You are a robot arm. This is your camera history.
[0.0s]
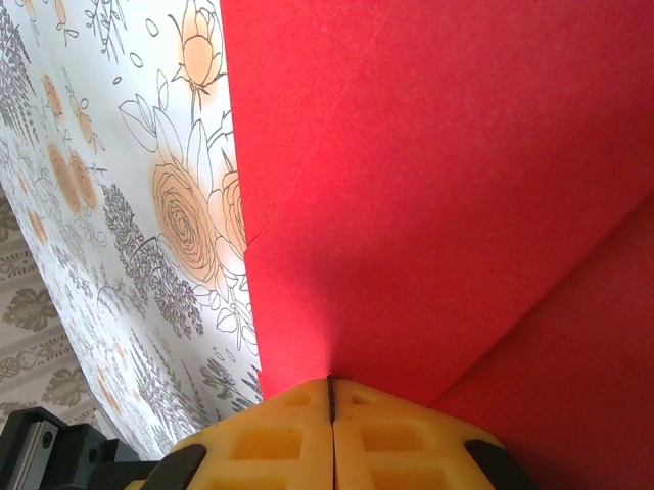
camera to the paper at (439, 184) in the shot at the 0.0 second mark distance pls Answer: The picture puts the paper at (439, 184) in the shot at the 0.0 second mark at a depth of 5.6 centimetres.
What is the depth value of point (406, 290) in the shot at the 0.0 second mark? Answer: From the lens, point (406, 290) in the shot at the 0.0 second mark is about 6.7 centimetres away.
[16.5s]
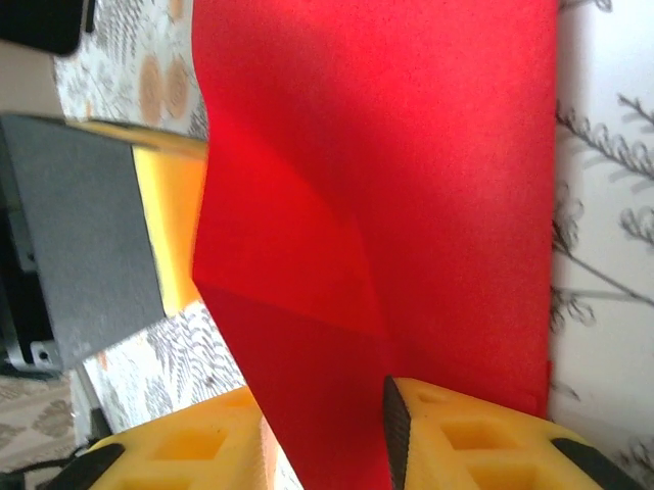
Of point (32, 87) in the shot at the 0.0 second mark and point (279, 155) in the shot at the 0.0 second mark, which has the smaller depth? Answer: Measured from the camera, the closer of point (32, 87) in the shot at the 0.0 second mark and point (279, 155) in the shot at the 0.0 second mark is point (279, 155) in the shot at the 0.0 second mark.
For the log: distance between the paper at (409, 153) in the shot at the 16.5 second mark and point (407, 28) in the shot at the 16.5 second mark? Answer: A straight line from the paper at (409, 153) in the shot at the 16.5 second mark to point (407, 28) in the shot at the 16.5 second mark would be 2.5 centimetres long.
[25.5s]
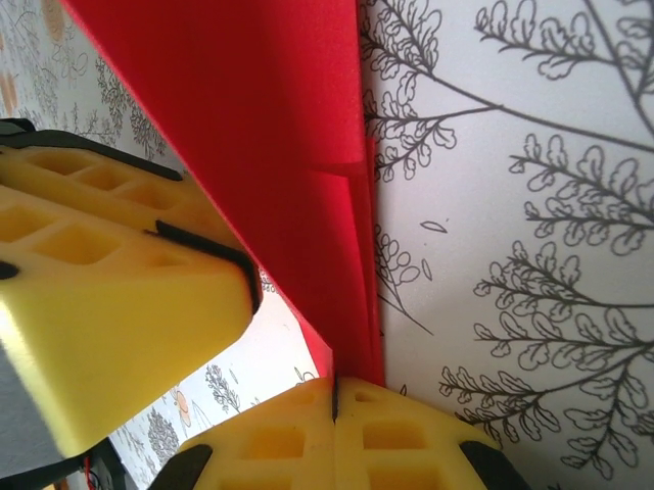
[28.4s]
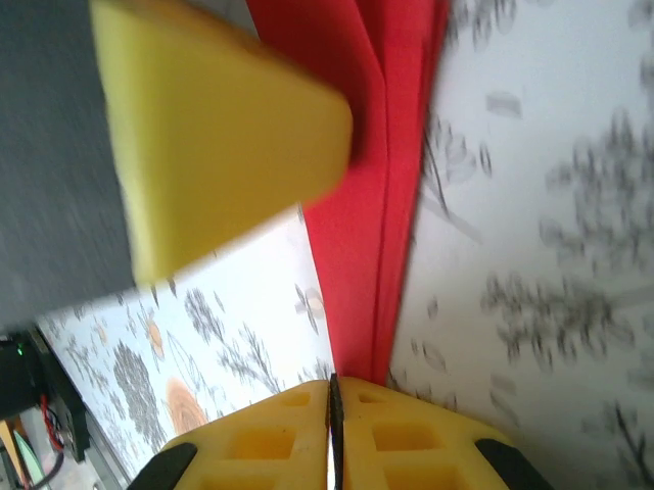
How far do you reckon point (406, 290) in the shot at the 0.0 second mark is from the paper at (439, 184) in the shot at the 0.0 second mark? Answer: Measured point to point, point (406, 290) in the shot at the 0.0 second mark and the paper at (439, 184) in the shot at the 0.0 second mark are 2.0 centimetres apart.
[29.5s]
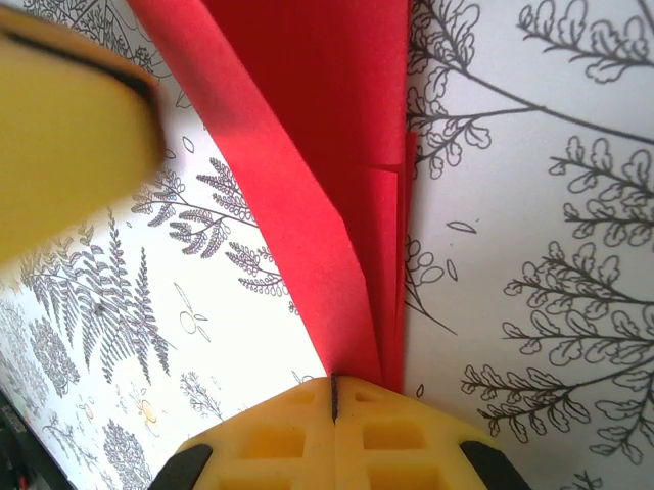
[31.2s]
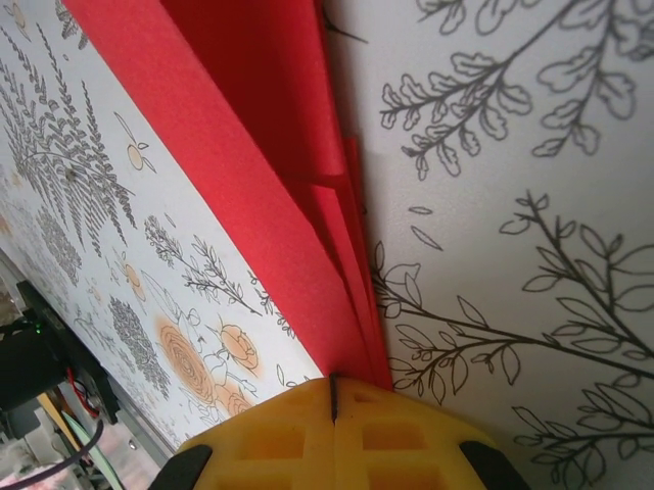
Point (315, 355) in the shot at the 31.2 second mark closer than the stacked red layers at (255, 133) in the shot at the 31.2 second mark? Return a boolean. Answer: False
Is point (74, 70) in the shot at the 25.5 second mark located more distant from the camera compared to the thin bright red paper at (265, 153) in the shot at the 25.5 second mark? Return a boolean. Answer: True
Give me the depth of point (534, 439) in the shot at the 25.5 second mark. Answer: The camera sees point (534, 439) in the shot at the 25.5 second mark at a depth of 6.3 centimetres.
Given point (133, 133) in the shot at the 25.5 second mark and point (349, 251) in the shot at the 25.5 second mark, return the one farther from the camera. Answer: Depth comparison of point (133, 133) in the shot at the 25.5 second mark and point (349, 251) in the shot at the 25.5 second mark: the farther is point (133, 133) in the shot at the 25.5 second mark.
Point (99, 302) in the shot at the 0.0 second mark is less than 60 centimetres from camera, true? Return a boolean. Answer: True
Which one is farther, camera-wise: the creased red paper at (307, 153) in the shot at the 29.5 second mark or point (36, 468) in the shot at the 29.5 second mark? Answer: Comparing the creased red paper at (307, 153) in the shot at the 29.5 second mark with point (36, 468) in the shot at the 29.5 second mark, the object at greater depth is point (36, 468) in the shot at the 29.5 second mark.
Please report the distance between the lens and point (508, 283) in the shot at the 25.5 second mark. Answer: Relative to the camera, point (508, 283) in the shot at the 25.5 second mark sits at a depth of 6.1 centimetres.
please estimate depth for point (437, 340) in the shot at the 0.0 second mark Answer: The picture puts point (437, 340) in the shot at the 0.0 second mark at a depth of 6.6 centimetres.
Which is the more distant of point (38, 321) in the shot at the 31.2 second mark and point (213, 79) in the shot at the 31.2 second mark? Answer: Out of point (38, 321) in the shot at the 31.2 second mark and point (213, 79) in the shot at the 31.2 second mark, the one further from the camera is point (38, 321) in the shot at the 31.2 second mark.
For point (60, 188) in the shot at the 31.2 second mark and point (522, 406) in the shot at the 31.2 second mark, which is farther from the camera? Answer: Of point (60, 188) in the shot at the 31.2 second mark and point (522, 406) in the shot at the 31.2 second mark, the one farther from the camera is point (60, 188) in the shot at the 31.2 second mark.
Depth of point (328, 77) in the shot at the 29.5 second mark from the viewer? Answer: The estimated depth of point (328, 77) in the shot at the 29.5 second mark from the camera is 7.0 centimetres.
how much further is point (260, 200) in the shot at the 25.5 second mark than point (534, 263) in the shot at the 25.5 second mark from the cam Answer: Taking point (534, 263) in the shot at the 25.5 second mark as the reference, point (260, 200) in the shot at the 25.5 second mark is farther away by 2.3 centimetres.
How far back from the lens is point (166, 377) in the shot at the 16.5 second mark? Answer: The camera depth at point (166, 377) in the shot at the 16.5 second mark is 25.1 centimetres.
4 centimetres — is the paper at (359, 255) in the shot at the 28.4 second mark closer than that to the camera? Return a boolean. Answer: False
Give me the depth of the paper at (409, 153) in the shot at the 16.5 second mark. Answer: Looking through the camera, the paper at (409, 153) in the shot at the 16.5 second mark is about 8.4 centimetres away.
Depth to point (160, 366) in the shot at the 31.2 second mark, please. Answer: Point (160, 366) in the shot at the 31.2 second mark lies at roughly 19.7 centimetres from the camera.
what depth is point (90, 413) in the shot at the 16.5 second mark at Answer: The camera's distance to point (90, 413) in the shot at the 16.5 second mark comes out to 45.3 centimetres.
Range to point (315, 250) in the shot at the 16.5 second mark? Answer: The distance between the lens and point (315, 250) in the shot at the 16.5 second mark is 9.0 centimetres.
